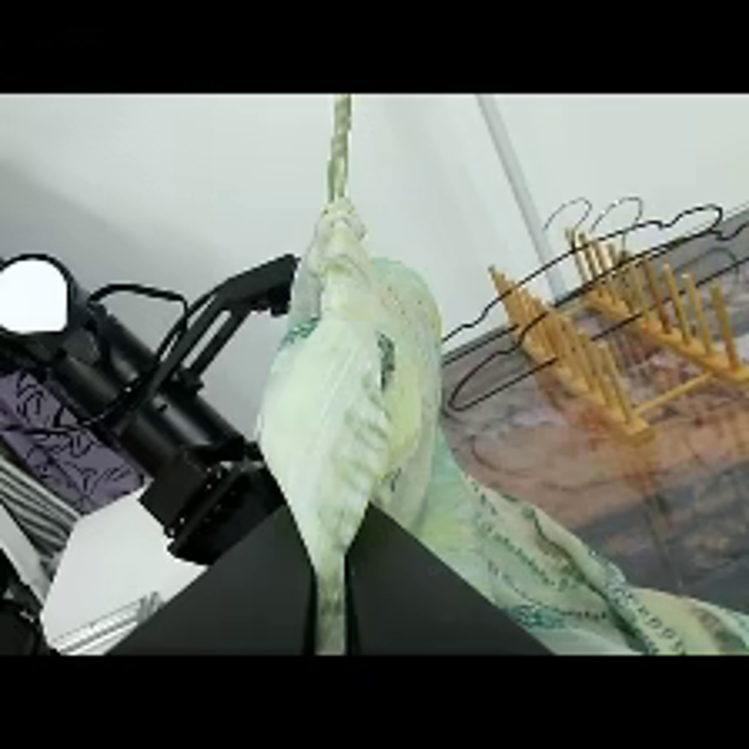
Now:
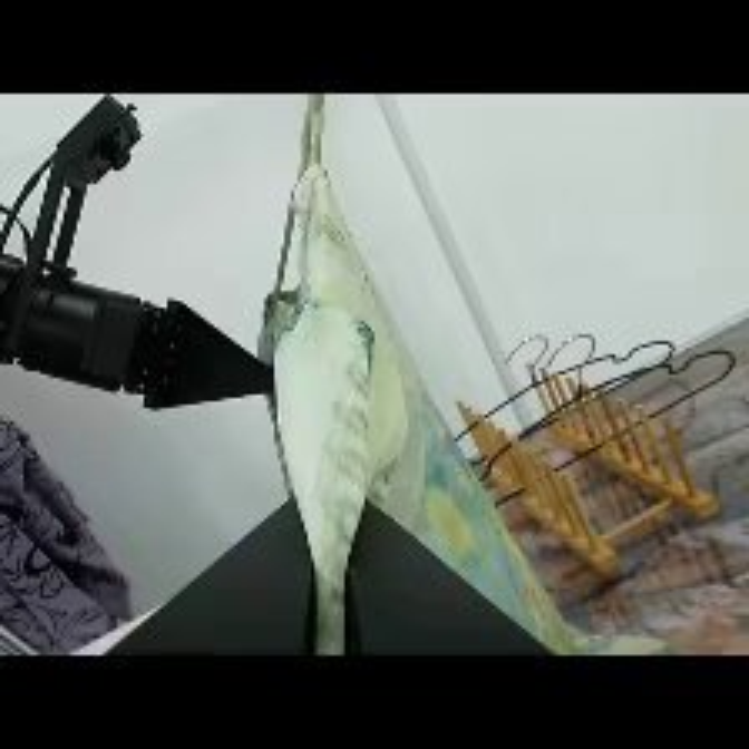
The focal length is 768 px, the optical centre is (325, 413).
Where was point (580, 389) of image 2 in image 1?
[621, 256]
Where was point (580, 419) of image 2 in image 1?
[618, 288]
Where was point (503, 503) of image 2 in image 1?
[534, 372]
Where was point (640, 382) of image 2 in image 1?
[685, 250]
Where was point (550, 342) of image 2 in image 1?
[593, 206]
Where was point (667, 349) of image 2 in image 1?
[714, 214]
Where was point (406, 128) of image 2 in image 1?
out of view
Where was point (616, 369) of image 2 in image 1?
[661, 235]
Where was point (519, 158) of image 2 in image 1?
out of view
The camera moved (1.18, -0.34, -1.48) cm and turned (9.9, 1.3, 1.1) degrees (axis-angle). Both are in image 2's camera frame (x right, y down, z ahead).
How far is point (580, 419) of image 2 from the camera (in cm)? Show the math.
In image 1: (618, 288)
Lens distortion: small
With the camera's turn undone = (618, 288) rotated by (-9.9, -1.3, -1.1) degrees = (593, 417)
Shift in x = 593 - 580 = 13 px
Pixels from centre = 593 - 325 = 268 px
Depth = (focal length * move right - pixels from centre * move ahead) / shift = (768 * 1.18 - 268 * (-1.48)) / 13 = (906.24 - (-396.64)) / 13 = 1302.88 / 13 = 100.2 cm
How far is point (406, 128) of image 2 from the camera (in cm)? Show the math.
In image 1: out of view, so can't triangulate
Estimated depth ≈ 106.3 cm
